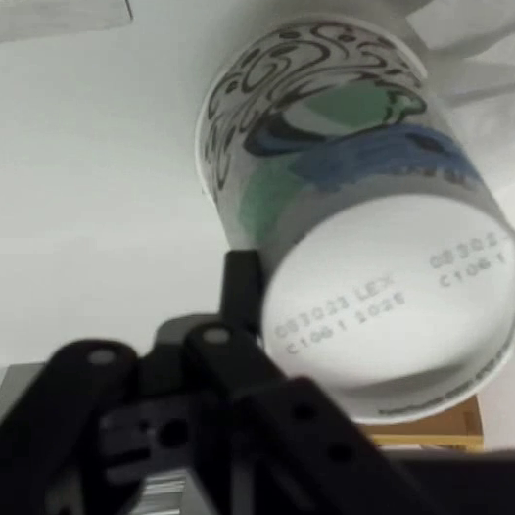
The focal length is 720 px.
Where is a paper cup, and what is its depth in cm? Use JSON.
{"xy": [347, 191], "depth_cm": 15.3}
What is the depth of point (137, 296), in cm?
35.6
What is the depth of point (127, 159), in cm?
30.6
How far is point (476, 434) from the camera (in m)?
0.307
